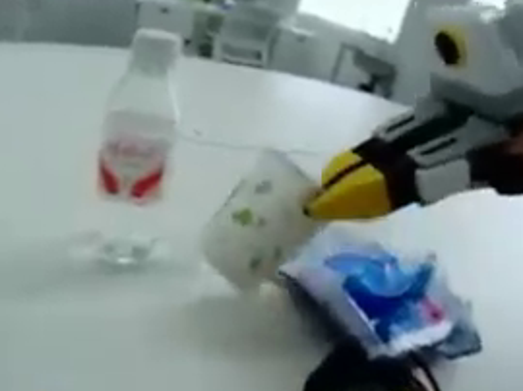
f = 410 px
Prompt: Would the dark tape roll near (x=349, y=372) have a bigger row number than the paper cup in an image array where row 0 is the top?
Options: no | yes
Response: yes

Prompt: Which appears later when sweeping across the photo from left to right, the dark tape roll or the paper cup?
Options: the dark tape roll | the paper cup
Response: the dark tape roll

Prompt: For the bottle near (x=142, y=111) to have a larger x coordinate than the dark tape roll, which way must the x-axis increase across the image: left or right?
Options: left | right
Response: left

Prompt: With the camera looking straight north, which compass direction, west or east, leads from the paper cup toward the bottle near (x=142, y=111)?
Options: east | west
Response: west

